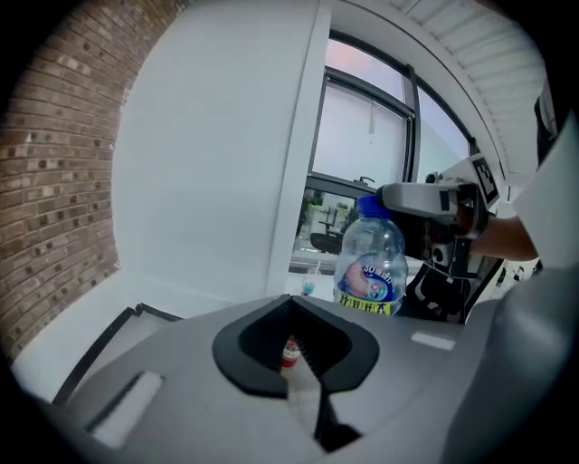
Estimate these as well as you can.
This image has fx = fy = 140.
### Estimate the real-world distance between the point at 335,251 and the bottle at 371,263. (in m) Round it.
1.00 m.

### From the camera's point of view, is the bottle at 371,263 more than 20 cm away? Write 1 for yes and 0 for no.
0

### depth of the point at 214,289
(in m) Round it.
0.65 m.

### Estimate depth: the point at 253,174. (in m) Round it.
0.53 m.

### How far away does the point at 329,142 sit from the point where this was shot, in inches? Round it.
31 in.

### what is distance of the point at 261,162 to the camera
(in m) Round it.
0.52 m.

